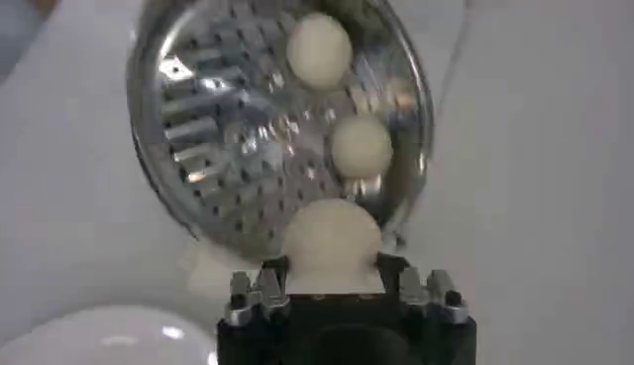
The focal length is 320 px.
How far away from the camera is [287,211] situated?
35.0 cm

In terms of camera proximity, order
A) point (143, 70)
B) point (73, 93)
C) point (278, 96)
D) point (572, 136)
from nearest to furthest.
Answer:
point (143, 70), point (278, 96), point (73, 93), point (572, 136)

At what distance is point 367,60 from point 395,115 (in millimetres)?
77

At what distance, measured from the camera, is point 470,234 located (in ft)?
2.125

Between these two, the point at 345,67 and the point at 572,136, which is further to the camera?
the point at 572,136

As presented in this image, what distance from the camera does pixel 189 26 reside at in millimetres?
311

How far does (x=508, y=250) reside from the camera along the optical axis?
69.7 centimetres

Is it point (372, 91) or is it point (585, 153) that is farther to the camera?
point (585, 153)

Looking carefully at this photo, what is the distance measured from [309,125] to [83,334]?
349mm

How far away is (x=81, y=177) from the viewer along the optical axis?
390 millimetres

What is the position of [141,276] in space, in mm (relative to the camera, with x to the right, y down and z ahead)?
(-226, 113, 406)

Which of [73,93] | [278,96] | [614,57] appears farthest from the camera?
[614,57]

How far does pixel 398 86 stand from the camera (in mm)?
378

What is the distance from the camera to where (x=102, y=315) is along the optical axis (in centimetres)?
36.5

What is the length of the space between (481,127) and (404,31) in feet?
1.383

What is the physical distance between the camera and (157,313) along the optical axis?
1.267 ft

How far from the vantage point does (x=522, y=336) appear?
2.259 ft

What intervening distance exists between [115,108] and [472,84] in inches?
24.55

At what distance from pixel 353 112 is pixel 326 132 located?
47 mm

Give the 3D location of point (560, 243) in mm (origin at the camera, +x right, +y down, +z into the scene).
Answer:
(577, 134, 764)

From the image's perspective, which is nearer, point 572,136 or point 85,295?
point 85,295

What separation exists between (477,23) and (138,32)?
68.7cm

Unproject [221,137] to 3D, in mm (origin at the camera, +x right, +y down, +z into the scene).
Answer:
(-98, -49, 322)
